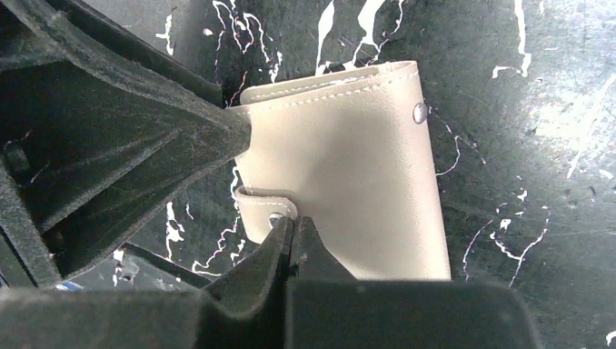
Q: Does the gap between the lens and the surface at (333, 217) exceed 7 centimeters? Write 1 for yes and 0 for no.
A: 1
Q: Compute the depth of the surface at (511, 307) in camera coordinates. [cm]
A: 3.2
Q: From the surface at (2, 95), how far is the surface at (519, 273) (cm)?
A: 17.4
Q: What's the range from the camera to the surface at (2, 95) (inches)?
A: 3.2
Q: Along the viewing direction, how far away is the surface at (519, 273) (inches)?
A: 6.1
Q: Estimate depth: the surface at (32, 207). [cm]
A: 9.3
